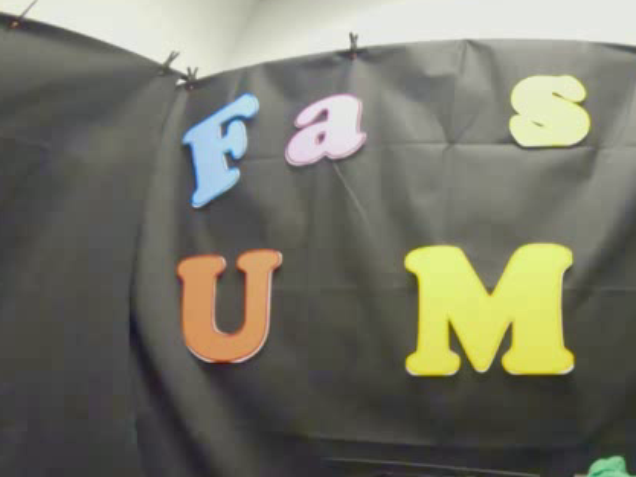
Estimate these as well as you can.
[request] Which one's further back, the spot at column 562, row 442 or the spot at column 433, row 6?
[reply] The spot at column 433, row 6
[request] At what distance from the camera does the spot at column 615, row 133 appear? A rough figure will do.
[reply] 3 ft
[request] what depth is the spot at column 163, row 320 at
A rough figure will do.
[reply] 4 ft
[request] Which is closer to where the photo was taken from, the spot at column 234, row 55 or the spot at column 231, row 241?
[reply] The spot at column 231, row 241
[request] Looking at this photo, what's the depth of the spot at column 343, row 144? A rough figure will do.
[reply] 4 ft
